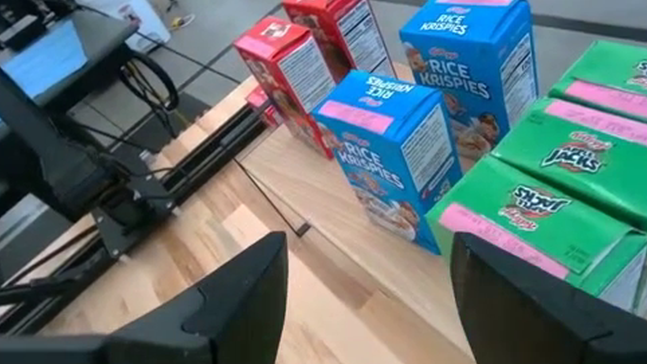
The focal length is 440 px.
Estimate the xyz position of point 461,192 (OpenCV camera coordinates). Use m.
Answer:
(0.061, 0.005, 0.192)

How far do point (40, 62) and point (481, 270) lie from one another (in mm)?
1234

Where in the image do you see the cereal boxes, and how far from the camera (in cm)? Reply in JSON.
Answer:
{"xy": [461, 81], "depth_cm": 29.4}

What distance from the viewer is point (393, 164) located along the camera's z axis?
254mm

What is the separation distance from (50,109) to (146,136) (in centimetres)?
82.6

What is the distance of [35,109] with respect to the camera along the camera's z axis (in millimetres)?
594

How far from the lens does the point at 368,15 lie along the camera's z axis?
1.264ft

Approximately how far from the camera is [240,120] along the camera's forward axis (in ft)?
2.60

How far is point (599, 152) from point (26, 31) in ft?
4.85

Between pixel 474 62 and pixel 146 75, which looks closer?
pixel 474 62

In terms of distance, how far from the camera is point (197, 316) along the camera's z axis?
6.4cm

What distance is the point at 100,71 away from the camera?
37.71 inches

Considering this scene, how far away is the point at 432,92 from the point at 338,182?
177 millimetres

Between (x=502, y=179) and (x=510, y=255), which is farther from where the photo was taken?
(x=502, y=179)

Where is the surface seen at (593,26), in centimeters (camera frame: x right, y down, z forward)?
(114.2, -65.7, 179.8)

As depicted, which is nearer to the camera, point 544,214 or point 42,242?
point 544,214

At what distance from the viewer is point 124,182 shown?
67.4 cm

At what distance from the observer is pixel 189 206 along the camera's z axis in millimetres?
723
